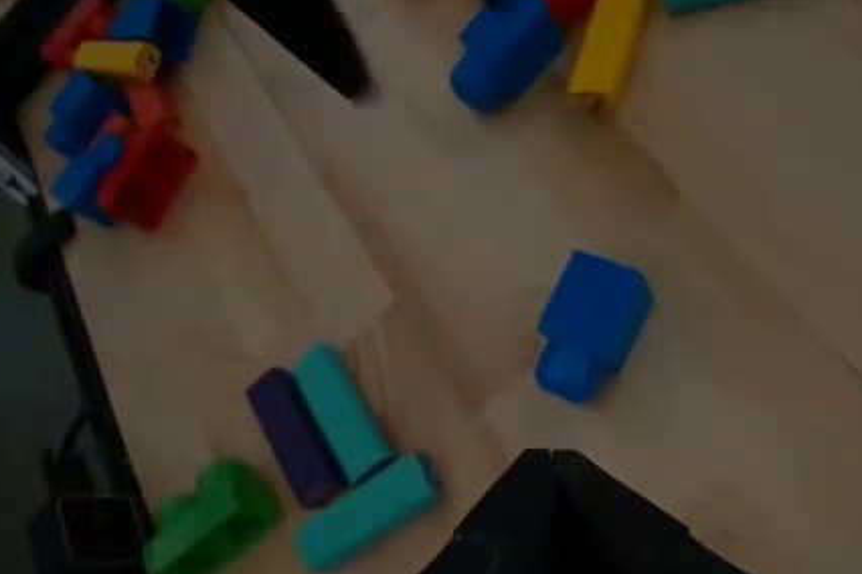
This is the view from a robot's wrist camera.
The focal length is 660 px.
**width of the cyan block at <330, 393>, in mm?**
26

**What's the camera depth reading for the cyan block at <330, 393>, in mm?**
330

